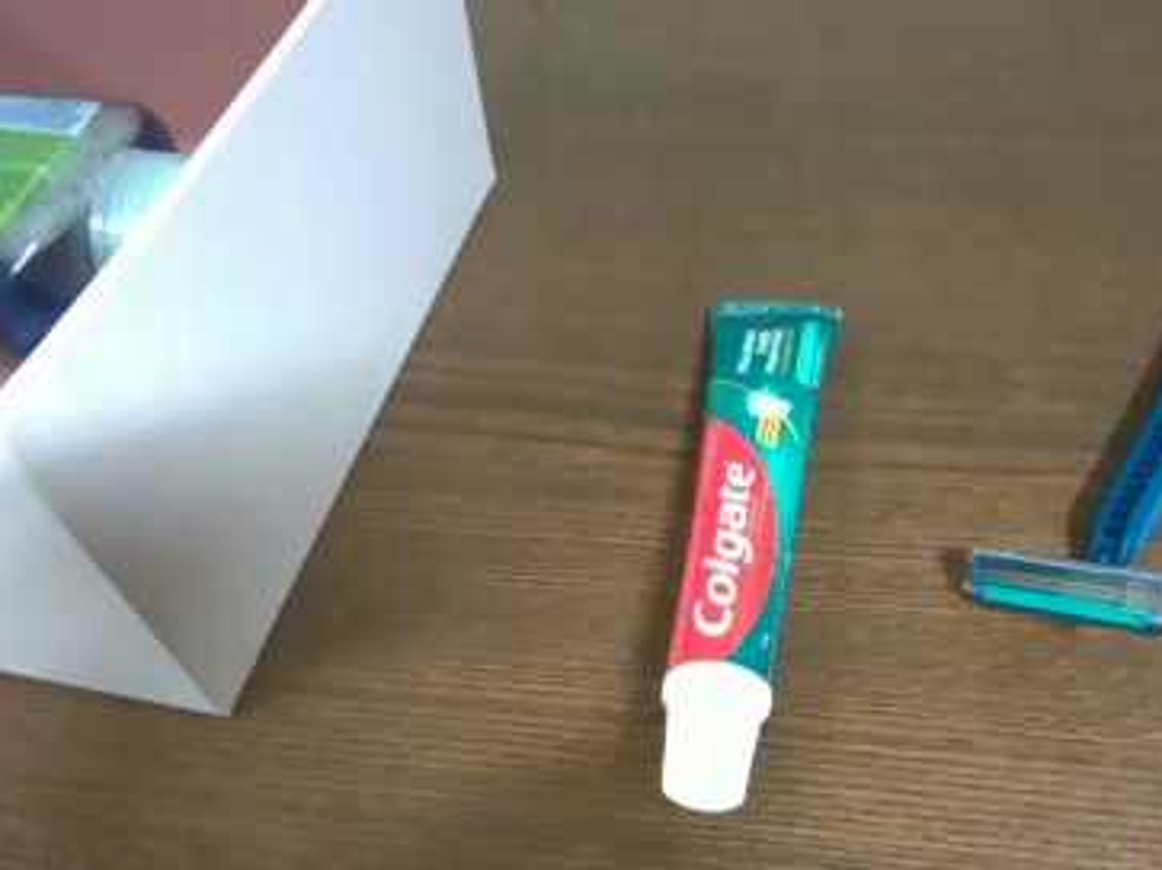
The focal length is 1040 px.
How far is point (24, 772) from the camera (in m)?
0.214
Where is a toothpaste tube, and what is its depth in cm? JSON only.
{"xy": [769, 337], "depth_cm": 25.9}
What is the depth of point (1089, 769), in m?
0.206
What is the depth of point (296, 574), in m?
0.238
